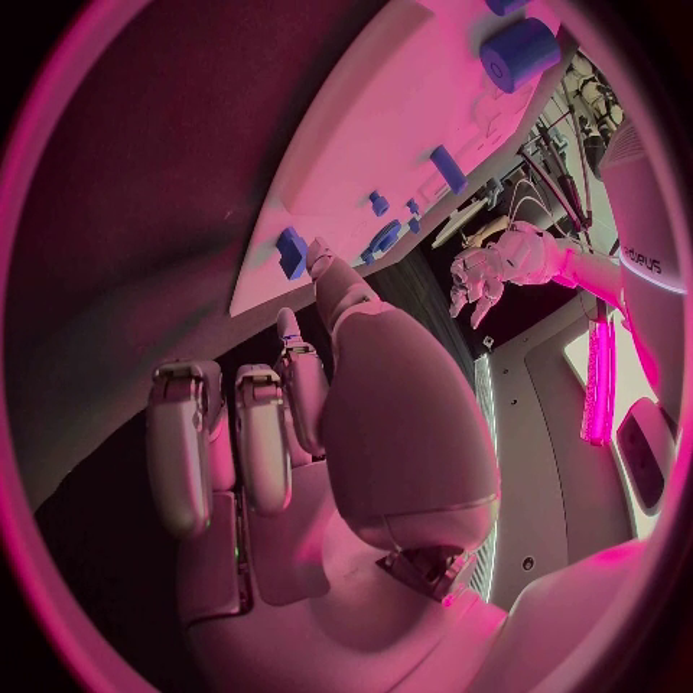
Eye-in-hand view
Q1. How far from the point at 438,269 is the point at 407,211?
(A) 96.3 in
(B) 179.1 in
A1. (A) 96.3 in

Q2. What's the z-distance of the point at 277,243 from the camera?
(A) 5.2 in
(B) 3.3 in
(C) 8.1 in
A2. (A) 5.2 in

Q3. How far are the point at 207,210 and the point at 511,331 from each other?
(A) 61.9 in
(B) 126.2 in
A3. (B) 126.2 in

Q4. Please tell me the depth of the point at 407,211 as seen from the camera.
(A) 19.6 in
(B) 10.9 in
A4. (B) 10.9 in

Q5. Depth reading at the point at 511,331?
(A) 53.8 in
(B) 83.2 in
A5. (B) 83.2 in

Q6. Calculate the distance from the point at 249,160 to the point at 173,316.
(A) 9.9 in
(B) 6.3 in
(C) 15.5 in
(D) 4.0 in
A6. (D) 4.0 in

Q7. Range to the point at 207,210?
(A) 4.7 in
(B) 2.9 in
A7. (B) 2.9 in

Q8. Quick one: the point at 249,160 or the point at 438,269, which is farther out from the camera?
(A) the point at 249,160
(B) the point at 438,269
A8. (B) the point at 438,269

